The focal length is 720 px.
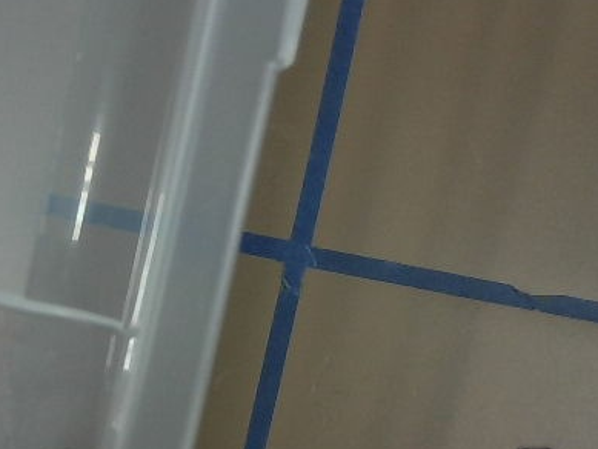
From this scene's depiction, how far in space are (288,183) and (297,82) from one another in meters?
0.045

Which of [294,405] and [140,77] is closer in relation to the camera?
[140,77]

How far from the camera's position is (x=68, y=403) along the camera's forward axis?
32.2 cm

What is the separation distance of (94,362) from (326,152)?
142 millimetres

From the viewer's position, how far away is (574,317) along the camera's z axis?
0.349 meters

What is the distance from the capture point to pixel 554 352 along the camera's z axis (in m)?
0.350

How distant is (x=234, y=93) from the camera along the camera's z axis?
0.313 meters

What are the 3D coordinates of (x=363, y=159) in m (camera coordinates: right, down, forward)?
(0.029, -0.029, 0.325)

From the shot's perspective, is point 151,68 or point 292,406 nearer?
point 151,68

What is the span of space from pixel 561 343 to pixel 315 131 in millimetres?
155

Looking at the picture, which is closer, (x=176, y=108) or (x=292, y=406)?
(x=176, y=108)

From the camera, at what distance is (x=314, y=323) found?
33.3 cm

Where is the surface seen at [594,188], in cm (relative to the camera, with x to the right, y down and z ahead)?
(13.5, -1.7, 34.1)

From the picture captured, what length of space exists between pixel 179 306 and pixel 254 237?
47 mm

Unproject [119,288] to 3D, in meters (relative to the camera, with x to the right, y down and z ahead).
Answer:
(-0.081, 0.029, 0.318)

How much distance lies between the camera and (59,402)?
0.321 m

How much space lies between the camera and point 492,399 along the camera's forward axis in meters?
0.349

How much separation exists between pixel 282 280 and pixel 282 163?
5.3 cm

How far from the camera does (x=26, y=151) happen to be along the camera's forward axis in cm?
30.5

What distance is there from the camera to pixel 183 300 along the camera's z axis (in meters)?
0.323

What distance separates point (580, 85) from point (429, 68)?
0.229 feet
